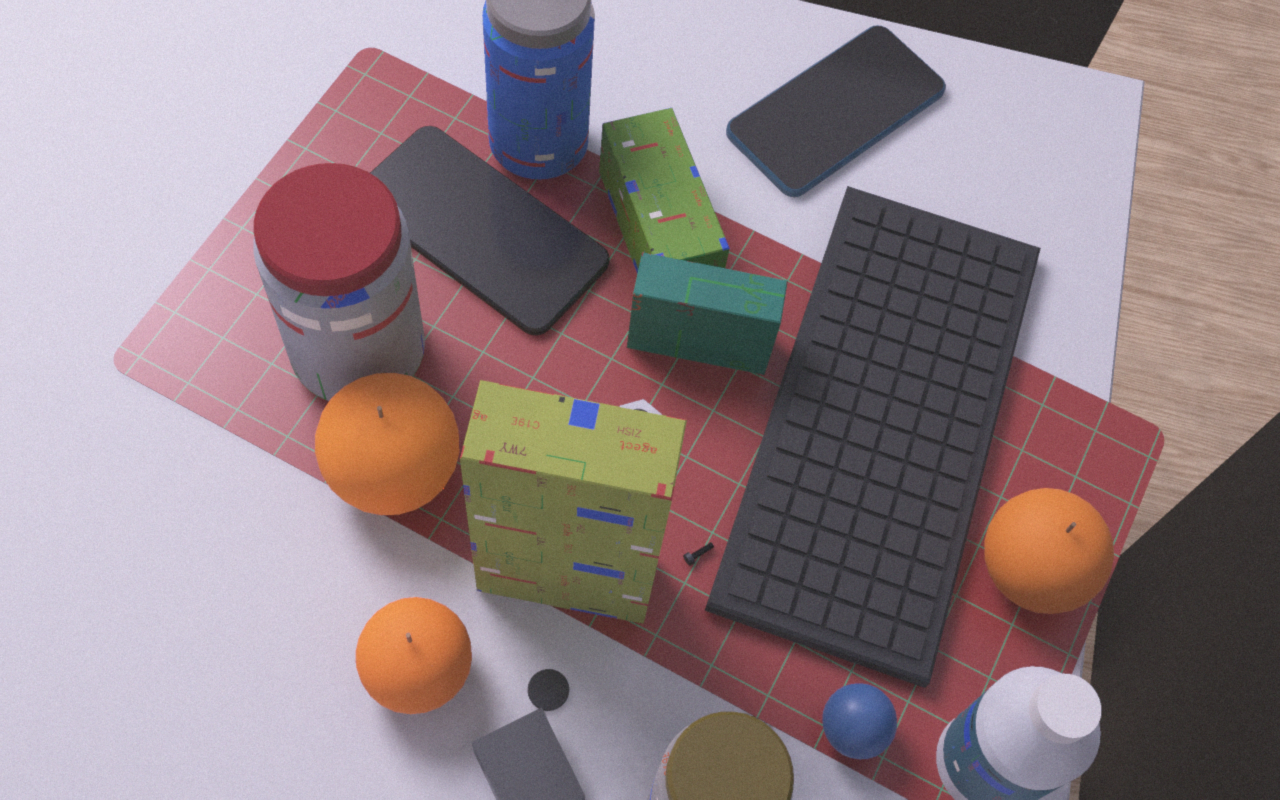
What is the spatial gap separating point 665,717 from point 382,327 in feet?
0.864

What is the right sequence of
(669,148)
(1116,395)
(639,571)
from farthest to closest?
1. (1116,395)
2. (669,148)
3. (639,571)

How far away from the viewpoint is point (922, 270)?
891mm

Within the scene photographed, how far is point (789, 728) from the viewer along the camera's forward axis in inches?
30.60

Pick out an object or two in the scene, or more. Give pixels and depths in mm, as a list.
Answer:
- box (568, 498): 647 mm
- phone (835, 110): 952 mm

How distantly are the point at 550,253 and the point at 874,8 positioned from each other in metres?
0.506

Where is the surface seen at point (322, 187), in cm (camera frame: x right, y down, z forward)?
(-16.6, -11.1, 74.1)

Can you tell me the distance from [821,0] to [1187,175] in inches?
40.14

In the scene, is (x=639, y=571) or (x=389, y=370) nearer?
(x=639, y=571)

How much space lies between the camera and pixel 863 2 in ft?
4.063

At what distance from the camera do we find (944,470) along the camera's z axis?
83.2cm

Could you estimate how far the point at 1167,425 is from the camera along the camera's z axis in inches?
73.61

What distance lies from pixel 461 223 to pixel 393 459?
7.81 inches

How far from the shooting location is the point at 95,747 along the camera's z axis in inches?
29.53

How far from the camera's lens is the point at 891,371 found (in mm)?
858

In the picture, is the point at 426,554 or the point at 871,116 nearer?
the point at 426,554

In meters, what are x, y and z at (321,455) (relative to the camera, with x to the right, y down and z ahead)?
(-0.174, 0.030, 0.772)

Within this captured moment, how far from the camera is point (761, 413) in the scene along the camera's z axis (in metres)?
0.859
